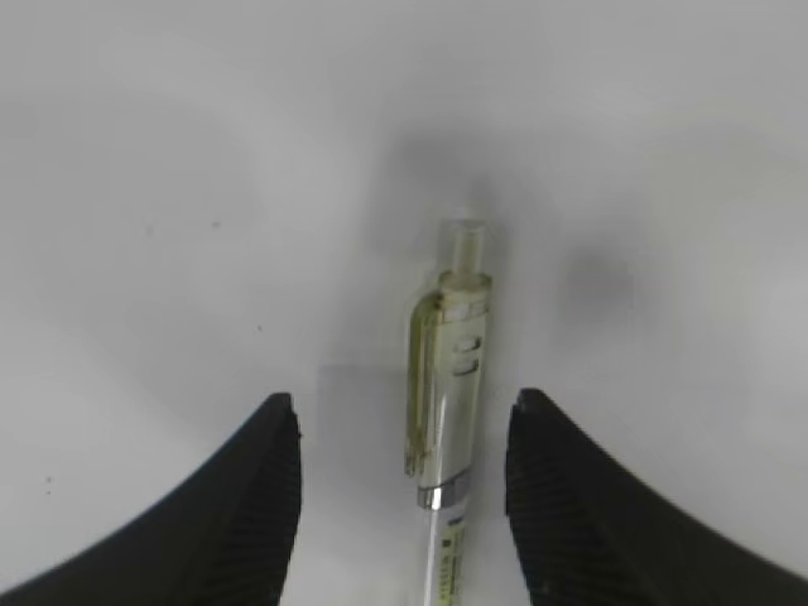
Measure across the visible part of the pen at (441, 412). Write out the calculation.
Actual size ≈ 1.4 cm
Endpoints: (408, 409), (475, 416)
Size in pixels = √((475 − 408)² + (416 − 409)²) = 67 px
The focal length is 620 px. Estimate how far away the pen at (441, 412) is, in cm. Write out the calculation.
Distance = focal length × actual size / size in pixels = 620 × 1.4 / 67 = 13.0 cm
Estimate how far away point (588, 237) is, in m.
0.124
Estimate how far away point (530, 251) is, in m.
0.125
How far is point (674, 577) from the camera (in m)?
0.063
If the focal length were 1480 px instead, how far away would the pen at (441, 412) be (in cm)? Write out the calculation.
Distance = focal length × actual size / size in pixels = 1480 × 1.4 / 67 = 30.9 cm
